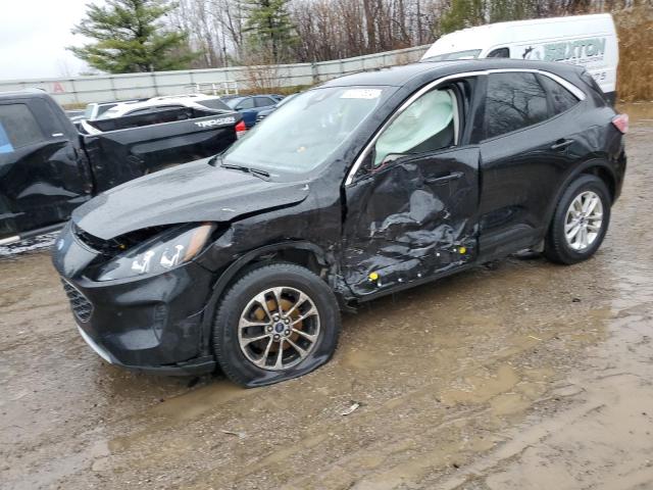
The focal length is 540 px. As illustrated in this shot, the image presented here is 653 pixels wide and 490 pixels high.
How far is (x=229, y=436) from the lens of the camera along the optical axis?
9.34 ft

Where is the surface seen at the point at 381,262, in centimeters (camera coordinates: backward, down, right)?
(-363, 12, 37)

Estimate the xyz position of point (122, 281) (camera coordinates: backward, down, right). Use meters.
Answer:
(-2.93, 0.20, -1.11)

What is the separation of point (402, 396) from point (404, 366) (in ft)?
1.09

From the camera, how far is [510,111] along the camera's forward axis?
13.7 ft

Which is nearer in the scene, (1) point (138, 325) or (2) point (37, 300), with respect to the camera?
(1) point (138, 325)

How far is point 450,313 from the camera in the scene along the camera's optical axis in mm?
4051

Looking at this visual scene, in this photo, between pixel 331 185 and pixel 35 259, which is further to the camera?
pixel 35 259

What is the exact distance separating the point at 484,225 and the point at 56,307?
3728 mm

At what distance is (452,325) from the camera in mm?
3873

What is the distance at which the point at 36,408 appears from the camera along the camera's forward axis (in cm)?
323

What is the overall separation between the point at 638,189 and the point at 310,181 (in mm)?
5724

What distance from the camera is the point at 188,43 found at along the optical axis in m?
39.6

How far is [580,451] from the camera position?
2527 millimetres

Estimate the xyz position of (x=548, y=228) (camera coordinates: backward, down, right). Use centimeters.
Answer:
(-454, -14, 187)

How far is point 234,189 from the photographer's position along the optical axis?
3.32 m

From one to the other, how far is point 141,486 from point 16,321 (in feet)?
9.02

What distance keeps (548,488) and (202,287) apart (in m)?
1.96

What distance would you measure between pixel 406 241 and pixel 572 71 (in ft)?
7.81

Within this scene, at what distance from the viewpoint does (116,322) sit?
299 centimetres

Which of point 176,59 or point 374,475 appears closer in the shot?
point 374,475

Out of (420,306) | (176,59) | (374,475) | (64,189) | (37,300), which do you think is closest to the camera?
(374,475)

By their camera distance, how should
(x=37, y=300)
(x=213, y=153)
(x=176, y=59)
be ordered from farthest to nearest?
1. (x=176, y=59)
2. (x=213, y=153)
3. (x=37, y=300)
